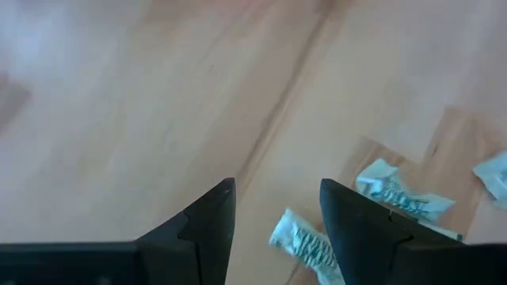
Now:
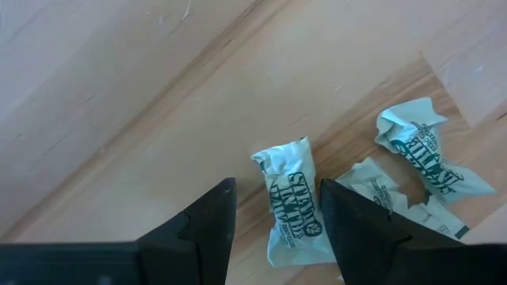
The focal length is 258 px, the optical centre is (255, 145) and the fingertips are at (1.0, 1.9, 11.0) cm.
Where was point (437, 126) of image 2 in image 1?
[395, 174]
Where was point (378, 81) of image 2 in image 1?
[344, 160]
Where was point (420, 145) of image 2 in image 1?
[389, 190]
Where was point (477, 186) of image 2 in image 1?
[440, 203]
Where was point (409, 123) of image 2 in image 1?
[376, 179]
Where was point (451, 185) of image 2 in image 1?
[423, 209]
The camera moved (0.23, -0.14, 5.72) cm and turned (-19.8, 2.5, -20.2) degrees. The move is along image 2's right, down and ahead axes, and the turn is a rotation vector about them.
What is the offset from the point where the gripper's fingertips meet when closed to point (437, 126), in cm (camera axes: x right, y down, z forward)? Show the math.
Match in image 1: (395, 174)
Lens distortion: small
Without the rotation = (395, 174) rotated by (19.8, -2.5, 20.2) degrees = (377, 130)
Disparity in x = 377 - 437 = -60 px
Pixels from centre = 377 - 255 = 122 px
Depth = (focal length * move right - pixels from centre * move ahead) / disparity = (258 * 0.23 - 122 * 5.72) / (-60) = (59.34 - 697.84) / (-60) = -638.5 / (-60) = 10.6 cm
Right of the camera: about 7.6 cm
Down from the camera: about -0.8 cm
Offset = (right, down, depth) - fingertips = (7.6, -0.8, 10.6) - (1.0, 1.9, 11.0) = (6.6, -2.7, -0.4) cm
Would the fingertips close on that exact spot? no
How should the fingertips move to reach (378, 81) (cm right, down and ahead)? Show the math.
Match in image 1: (344, 160)
Lens distortion: small
Without the rotation = (344, 160) rotated by (19.8, -2.5, 20.2) degrees = (338, 100)
Disparity in x = 338 - 378 = -40 px
Pixels from centre = 338 - 255 = 83 px
Depth = (focal length * move right - pixels from centre * move ahead) / disparity = (258 * 0.23 - 83 * 5.72) / (-40) = (59.34 - 474.76) / (-40) = -415.42 / (-40) = 10.4 cm
Right of the camera = (x - centre x) * depth / focal length = (378 - 255) * 10.4 / 258 = 5.0 cm
Down from the camera = (y - centre y) * depth / focal length = (81 - 145) * 10.4 / 258 = -2.6 cm
Offset = (right, down, depth) - fingertips = (5.0, -2.6, 10.4) - (1.0, 1.9, 11.0) = (4.0, -4.5, -0.6) cm
Would the fingertips close on that exact spot? no
